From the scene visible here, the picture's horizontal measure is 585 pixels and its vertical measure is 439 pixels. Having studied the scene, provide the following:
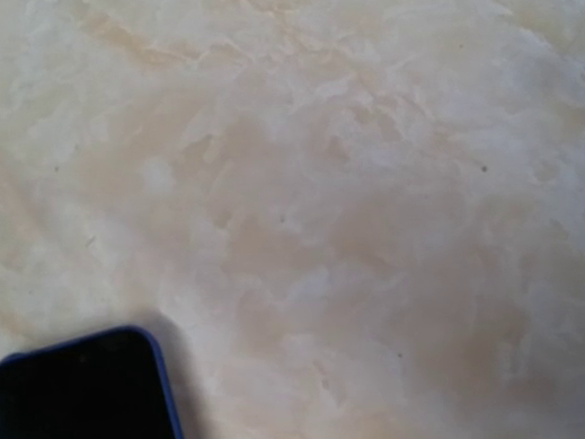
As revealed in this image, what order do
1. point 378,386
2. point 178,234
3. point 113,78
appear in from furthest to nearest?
point 113,78 > point 178,234 > point 378,386

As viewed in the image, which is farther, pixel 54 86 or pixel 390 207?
pixel 54 86

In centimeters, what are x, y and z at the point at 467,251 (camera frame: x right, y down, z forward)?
(6.6, 1.2, 21.2)

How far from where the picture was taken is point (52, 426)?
7.50 inches

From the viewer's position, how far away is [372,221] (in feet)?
0.715

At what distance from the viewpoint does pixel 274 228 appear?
0.220 meters

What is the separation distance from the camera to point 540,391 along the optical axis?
0.643 ft

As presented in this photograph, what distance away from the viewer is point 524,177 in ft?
0.716

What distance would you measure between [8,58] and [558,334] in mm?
268

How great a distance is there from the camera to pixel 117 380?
0.636 feet

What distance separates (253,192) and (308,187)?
0.022m

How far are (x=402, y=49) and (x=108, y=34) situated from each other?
13.2 cm

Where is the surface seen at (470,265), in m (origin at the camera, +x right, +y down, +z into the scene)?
(0.067, 0.017, 0.211)

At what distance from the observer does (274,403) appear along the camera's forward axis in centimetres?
20.2

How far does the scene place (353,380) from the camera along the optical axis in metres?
0.202

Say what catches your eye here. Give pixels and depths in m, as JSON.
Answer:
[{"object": "blue-edged phone", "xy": [71, 424], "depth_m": 0.190}]

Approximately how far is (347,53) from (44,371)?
17.4 centimetres

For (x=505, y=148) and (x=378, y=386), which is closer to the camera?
(x=378, y=386)
